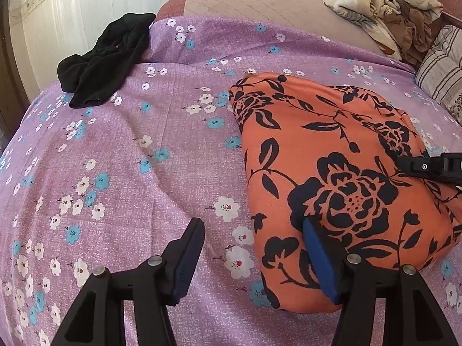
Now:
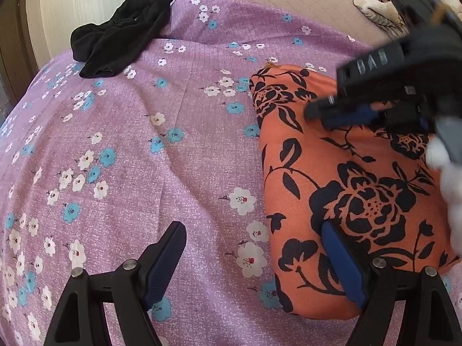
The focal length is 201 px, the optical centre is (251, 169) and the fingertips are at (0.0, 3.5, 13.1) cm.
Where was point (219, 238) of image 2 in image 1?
[206, 244]
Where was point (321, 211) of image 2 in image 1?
[301, 208]
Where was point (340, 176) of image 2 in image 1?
[319, 173]
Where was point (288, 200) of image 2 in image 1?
[267, 200]
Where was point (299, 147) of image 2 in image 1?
[277, 147]
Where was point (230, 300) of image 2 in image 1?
[219, 300]
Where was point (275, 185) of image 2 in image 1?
[256, 187]
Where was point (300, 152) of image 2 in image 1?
[277, 151]
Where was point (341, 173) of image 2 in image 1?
[321, 169]
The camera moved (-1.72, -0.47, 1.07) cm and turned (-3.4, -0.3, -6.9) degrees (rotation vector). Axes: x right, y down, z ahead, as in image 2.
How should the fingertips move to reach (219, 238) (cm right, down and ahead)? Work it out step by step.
Same point in image 1: (206, 244)
Lens distortion: too large to triangulate
Depth by eye: about 13.6 cm
Right of the camera: about -2.3 cm
Down from the camera: about 4.9 cm
From the fingertips = (right, down, depth) - fingertips = (-2.3, 4.9, 13.6) - (0.0, 3.5, 13.1) = (-2.3, 1.4, 0.5) cm
Is that point where the fingertips would close? maybe
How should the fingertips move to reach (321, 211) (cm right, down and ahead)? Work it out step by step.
Same point in image 1: (301, 208)
Lens distortion: too large to triangulate
Depth by eye: about 11.4 cm
Right of the camera: about 4.2 cm
Down from the camera: about 2.5 cm
From the fingertips = (right, down, depth) - fingertips = (4.2, 2.5, 11.4) - (0.0, 3.5, 13.1) = (4.2, -1.0, -1.7) cm
Is that point where the fingertips would close? maybe
